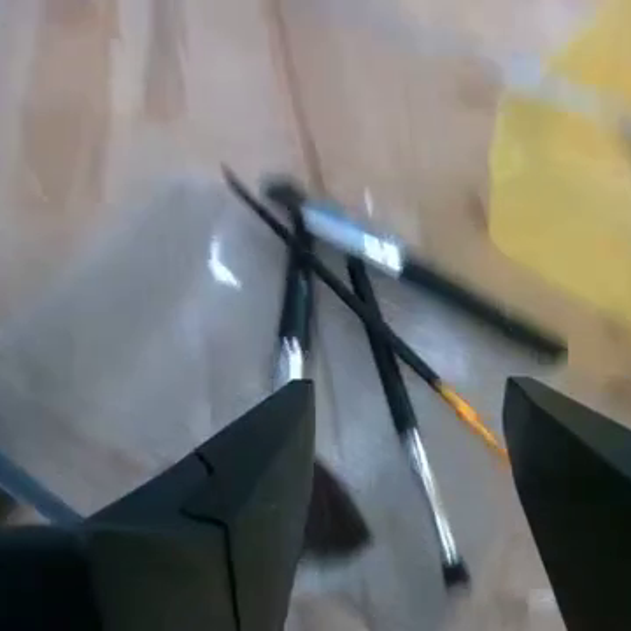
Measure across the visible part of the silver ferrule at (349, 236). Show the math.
Physical size: about 5.3 cm
Endpoints: (302, 211), (403, 264)
Size in the image = sqrt((403 - 302)^2 + (264 - 211)^2) = 114 px
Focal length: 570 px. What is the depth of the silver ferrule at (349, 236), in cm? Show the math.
Depth = focal length * physical size / size in the image = 570 * 5.3 / 114 = 26.5 cm
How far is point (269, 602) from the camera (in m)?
0.075
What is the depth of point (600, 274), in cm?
22.9
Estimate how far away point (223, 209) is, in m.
0.264
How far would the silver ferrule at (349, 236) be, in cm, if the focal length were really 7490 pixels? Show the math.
Depth = focal length * physical size / size in the image = 7490 * 5.3 / 114 = 348.2 cm
